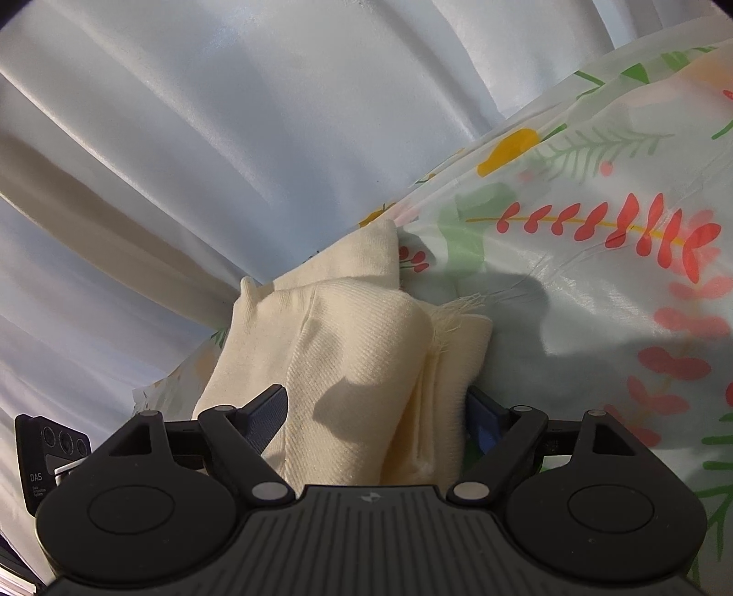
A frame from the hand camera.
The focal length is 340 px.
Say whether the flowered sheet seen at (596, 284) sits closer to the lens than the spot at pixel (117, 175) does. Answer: Yes
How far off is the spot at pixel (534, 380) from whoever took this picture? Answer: Approx. 134 millimeters
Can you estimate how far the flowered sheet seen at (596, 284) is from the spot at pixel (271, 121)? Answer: Approx. 300 millimeters
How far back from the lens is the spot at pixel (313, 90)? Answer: Approx. 260 millimeters
